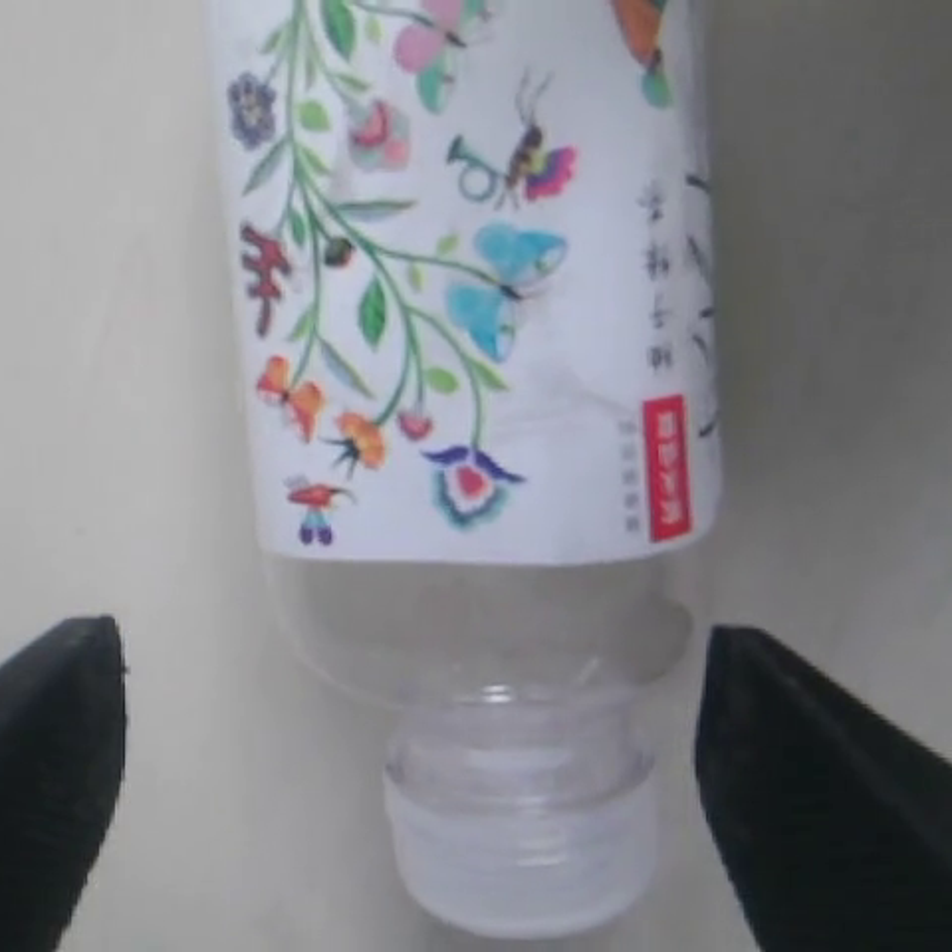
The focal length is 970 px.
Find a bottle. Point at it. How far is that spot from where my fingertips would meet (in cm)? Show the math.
Where the fingertips would meet: pixel (426, 692), depth ~ 12.0 cm
Bottle: pixel (467, 179), depth ~ 10.7 cm
Ahead = object depth - fingertip depth = 10.7 - 12.0 = -1.3 cm
Right of the fingertips ~ 0.4 cm
Down from the fingertips ~ -6.0 cm
Straight-line distance = sqrt(ahead**2 + right**2 + down**2) = sqrt((-1.3)**2 + 0.4**2 + (-6.0)**2) = 6.2 cm
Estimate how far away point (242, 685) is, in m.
0.204
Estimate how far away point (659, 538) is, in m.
0.109
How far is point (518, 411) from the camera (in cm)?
10.9
